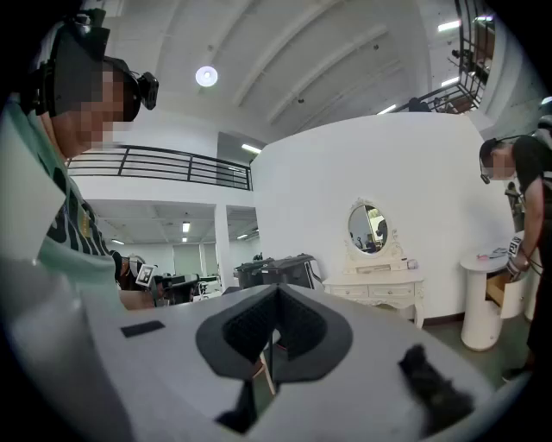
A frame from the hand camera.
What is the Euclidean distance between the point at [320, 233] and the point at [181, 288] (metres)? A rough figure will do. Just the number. 1.8
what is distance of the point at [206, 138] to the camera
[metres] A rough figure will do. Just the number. 3.2
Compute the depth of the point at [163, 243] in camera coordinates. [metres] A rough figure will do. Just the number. 5.2
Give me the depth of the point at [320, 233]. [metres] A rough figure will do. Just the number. 1.8
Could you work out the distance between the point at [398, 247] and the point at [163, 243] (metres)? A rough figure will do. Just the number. 8.2
